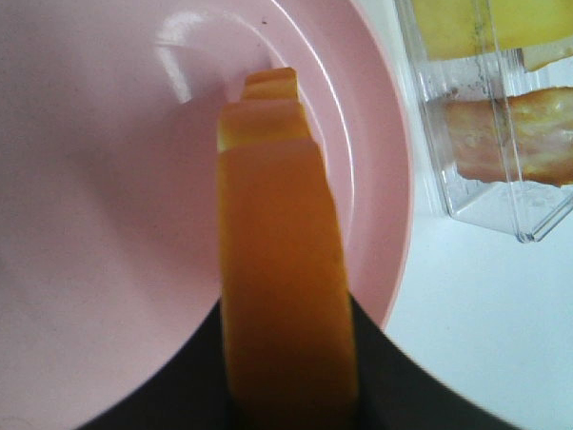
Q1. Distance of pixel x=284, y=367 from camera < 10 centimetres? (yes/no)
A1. yes

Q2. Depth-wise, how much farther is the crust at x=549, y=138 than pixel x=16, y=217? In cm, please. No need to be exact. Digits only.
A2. 7

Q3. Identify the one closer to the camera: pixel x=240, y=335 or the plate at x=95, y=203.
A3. pixel x=240, y=335

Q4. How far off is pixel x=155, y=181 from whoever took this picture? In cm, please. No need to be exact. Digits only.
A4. 17

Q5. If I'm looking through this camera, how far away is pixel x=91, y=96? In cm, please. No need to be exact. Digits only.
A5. 16

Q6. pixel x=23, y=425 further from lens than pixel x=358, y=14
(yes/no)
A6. no

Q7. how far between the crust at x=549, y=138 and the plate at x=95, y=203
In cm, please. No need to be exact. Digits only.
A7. 19

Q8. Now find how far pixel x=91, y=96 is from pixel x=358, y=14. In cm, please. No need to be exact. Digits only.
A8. 11

